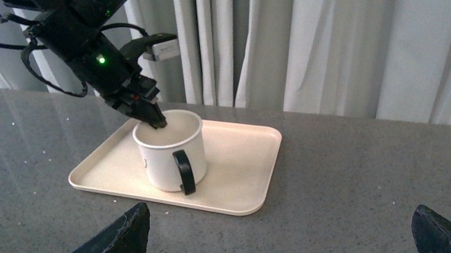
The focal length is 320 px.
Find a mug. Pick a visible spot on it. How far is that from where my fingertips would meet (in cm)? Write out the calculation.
Where the fingertips would meet: pixel (280, 213), depth ≈ 10.0 cm
Mug: pixel (172, 152), depth ≈ 41.3 cm
Ahead = object depth - fingertip depth = 41.3 - 10.0 = 31.3 cm
Right of the fingertips ≈ -11.6 cm
Down from the fingertips ≈ -0.9 cm
Total distance = √(ahead² + right² + down²) = √(31.3² + (-11.6)² + (-0.9)²) = 33.4 cm
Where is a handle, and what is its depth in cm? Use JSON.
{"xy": [188, 186], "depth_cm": 42.8}
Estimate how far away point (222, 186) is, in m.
0.475
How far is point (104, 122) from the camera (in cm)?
64.9
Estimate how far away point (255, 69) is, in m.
0.648
